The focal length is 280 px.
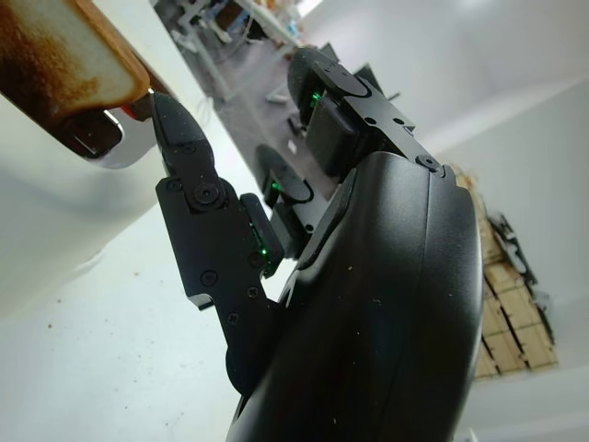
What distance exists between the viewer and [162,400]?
0.25 m

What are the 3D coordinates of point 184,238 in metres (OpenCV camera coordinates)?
(-0.028, 0.006, 0.075)

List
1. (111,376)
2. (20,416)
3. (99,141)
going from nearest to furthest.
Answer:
(99,141) → (20,416) → (111,376)

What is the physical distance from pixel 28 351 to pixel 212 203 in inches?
8.42

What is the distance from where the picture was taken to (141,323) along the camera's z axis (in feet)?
0.86

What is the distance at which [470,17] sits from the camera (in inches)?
132.35

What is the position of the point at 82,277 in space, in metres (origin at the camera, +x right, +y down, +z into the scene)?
(-0.176, 0.052, 0.237)

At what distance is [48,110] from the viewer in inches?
4.39

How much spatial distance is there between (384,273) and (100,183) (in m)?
0.11

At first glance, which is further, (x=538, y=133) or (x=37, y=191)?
(x=538, y=133)

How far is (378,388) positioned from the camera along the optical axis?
50 mm

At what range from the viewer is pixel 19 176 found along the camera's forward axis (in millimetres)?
90

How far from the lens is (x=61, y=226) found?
11.1cm

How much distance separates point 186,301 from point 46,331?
5.11 inches

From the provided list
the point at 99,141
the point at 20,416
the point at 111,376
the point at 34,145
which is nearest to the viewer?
the point at 34,145

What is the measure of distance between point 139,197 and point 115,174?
0.01 metres

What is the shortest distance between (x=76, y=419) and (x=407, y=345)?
0.25 metres

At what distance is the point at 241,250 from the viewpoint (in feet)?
0.24

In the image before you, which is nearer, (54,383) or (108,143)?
(108,143)

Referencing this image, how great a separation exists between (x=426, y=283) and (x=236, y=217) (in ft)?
0.17

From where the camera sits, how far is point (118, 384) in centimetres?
22.4

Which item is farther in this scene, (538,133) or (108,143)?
(538,133)

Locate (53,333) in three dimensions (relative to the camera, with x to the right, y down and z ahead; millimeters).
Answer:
(-174, 87, 204)
